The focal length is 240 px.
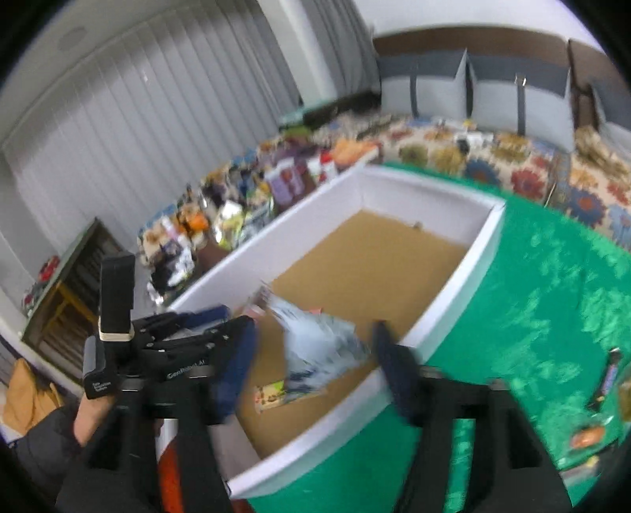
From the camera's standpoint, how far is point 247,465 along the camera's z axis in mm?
205

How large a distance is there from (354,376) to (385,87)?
1.506 metres

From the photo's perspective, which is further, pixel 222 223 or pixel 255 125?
pixel 255 125

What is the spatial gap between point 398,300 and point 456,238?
15.1 centimetres

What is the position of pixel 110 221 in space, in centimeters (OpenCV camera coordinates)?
(-231.2, -46.2, 205.3)

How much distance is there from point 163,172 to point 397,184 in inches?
107.14

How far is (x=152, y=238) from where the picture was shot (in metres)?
1.052

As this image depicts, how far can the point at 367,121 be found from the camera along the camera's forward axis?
46.21 inches

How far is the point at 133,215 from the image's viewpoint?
220.5cm

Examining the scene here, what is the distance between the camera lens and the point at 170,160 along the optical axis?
2.217m

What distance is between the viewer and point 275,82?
93.51 inches

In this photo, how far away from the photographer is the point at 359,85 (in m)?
1.374

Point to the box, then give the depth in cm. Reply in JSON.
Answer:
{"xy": [454, 284], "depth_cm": 21.3}

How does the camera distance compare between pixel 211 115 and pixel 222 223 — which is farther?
pixel 211 115

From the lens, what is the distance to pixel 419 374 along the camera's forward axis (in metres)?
0.082

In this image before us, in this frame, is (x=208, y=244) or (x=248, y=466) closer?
(x=248, y=466)

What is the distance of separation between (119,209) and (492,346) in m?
3.098

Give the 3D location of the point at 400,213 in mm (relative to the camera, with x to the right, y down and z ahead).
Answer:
(168, -93, 437)
